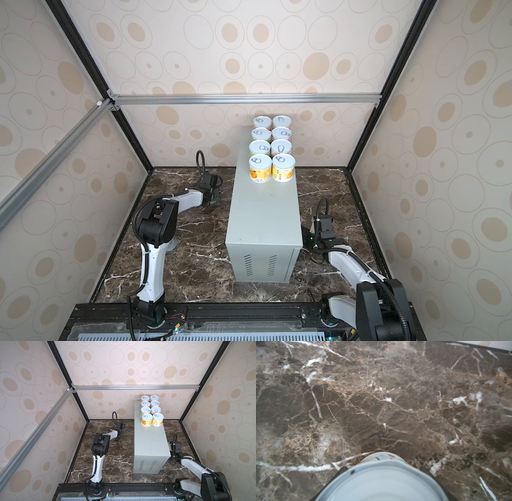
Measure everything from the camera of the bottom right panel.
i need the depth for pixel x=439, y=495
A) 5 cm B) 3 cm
A
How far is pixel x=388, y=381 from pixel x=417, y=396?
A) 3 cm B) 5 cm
B
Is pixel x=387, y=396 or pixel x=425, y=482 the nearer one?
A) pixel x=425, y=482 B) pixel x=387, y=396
A
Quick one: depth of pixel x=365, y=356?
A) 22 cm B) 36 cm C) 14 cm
C
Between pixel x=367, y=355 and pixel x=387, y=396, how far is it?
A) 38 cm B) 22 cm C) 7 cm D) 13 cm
C
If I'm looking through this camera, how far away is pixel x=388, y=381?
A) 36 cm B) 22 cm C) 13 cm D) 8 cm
C
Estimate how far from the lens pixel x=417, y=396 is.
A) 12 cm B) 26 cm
A
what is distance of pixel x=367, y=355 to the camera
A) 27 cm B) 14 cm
B
